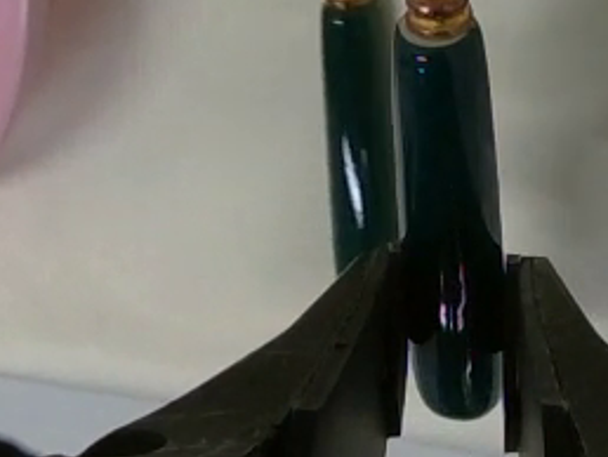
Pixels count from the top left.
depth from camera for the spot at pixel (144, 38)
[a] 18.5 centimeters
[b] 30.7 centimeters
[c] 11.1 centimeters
a
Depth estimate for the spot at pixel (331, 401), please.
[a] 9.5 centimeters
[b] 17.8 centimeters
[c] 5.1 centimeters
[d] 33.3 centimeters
a
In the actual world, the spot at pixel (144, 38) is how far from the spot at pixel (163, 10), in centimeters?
0.8 centimeters
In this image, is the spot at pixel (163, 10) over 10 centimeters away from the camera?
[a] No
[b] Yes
b
